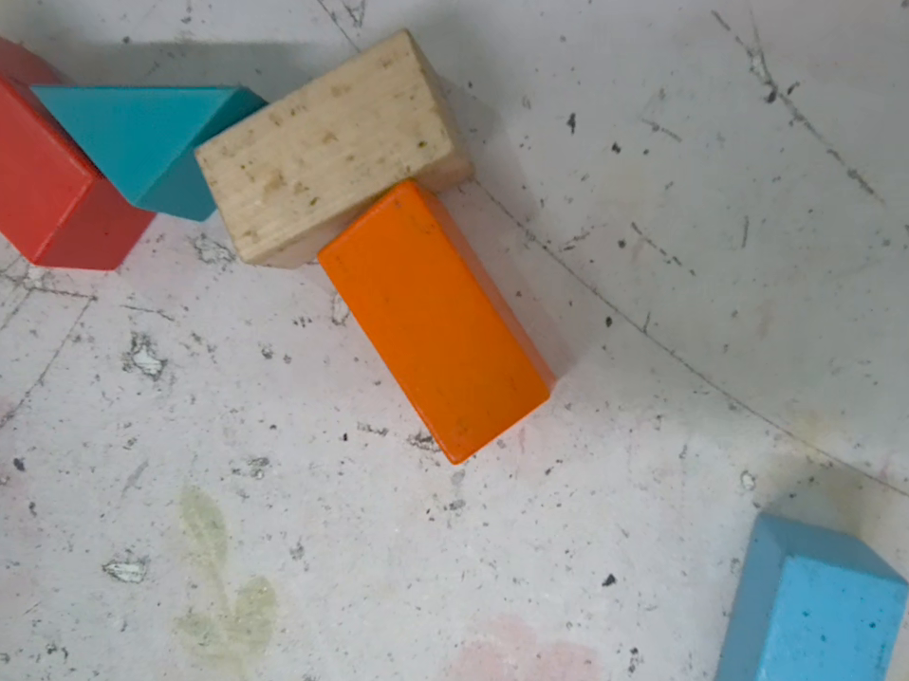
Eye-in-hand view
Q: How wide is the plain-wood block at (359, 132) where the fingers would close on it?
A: 31 mm.
